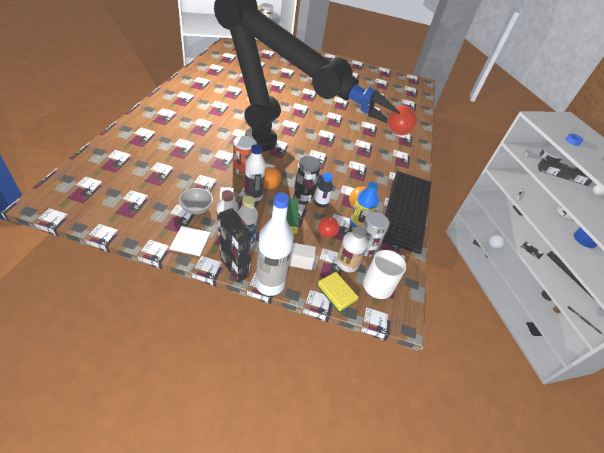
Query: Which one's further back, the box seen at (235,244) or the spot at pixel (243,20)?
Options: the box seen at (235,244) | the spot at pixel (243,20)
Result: the spot at pixel (243,20)
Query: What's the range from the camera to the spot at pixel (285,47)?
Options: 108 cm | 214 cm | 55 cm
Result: 108 cm
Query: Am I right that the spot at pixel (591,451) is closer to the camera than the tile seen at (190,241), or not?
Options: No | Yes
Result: No
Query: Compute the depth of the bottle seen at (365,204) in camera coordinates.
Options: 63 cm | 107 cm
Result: 107 cm
